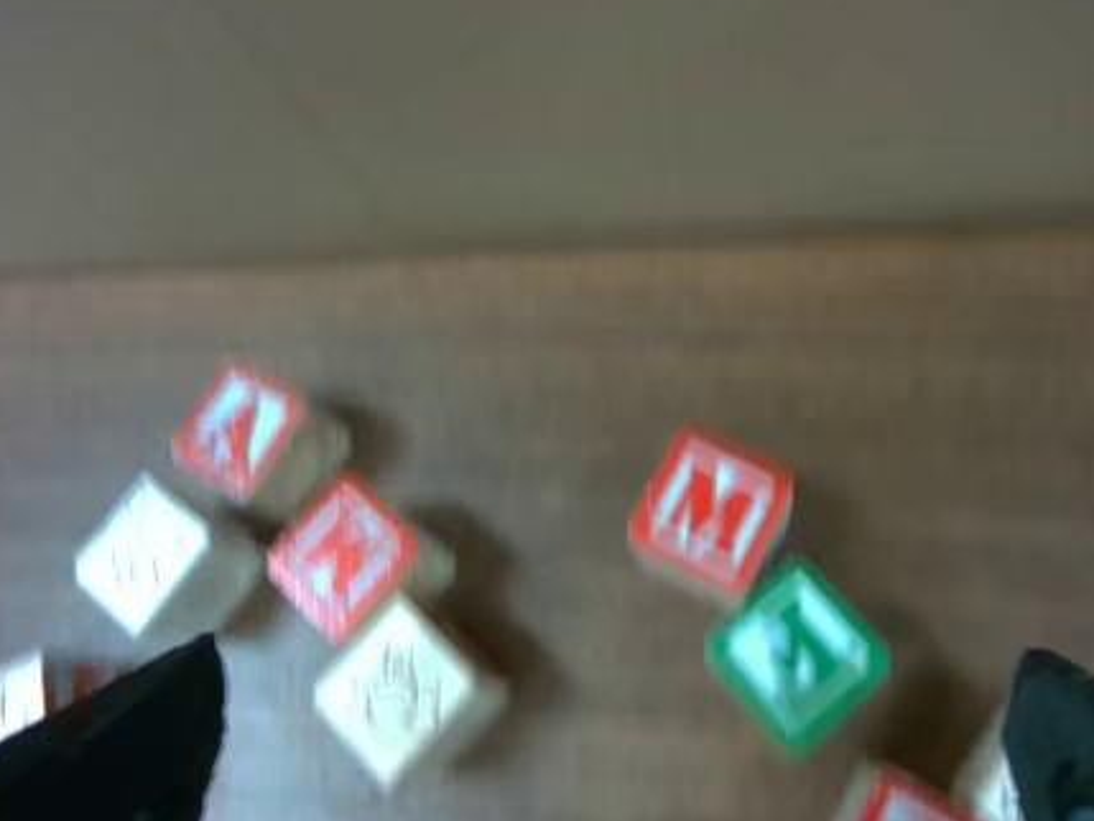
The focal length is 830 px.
If the robot collected items in top-down order as shown in the photo, which of the small pale wooden cube at pixel [409, 697] or the red-lettered block at pixel [715, 506] would be collected later? the small pale wooden cube
Which piece, right or left, would the small pale wooden cube at pixel [409, 697] land in if the picture were sliced top to bottom at a point between the small pale wooden cube at pixel [409, 697] and the red-lettered block at pixel [715, 506]? left
If the red-lettered block at pixel [715, 506] tows the small pale wooden cube at pixel [409, 697] behind it, which way is the pair heading in the image, right or left? right
